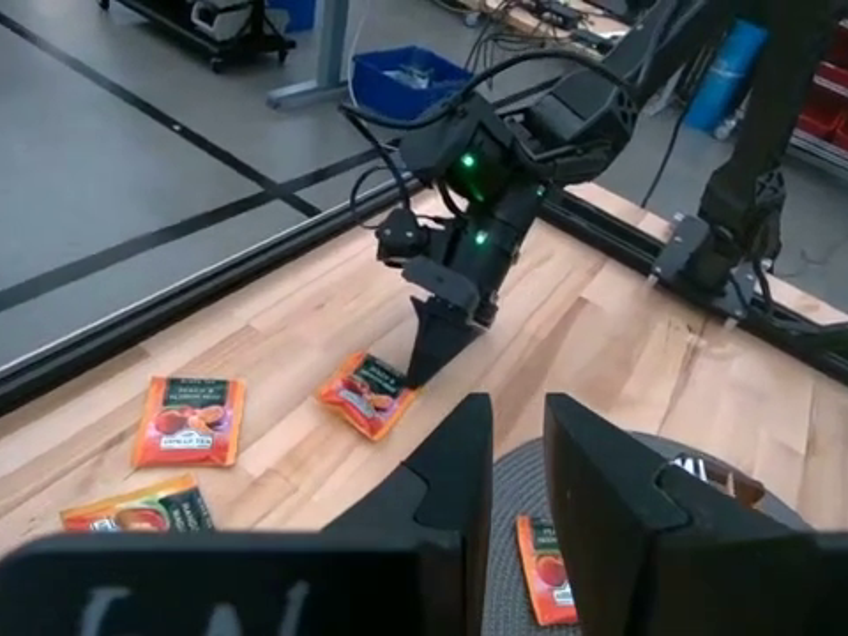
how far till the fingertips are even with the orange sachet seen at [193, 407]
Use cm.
~27.3cm.

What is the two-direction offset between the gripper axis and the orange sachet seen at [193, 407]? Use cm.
21.2cm left / 14.4cm down.

